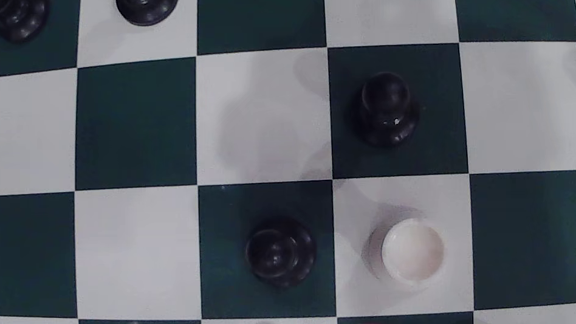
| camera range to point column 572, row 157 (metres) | 0.20 |
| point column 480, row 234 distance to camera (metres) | 0.20 |
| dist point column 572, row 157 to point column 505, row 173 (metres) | 0.02 |
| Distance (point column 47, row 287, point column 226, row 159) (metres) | 0.06 |
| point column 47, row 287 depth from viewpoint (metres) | 0.21 |
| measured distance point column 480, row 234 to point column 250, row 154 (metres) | 0.07 |
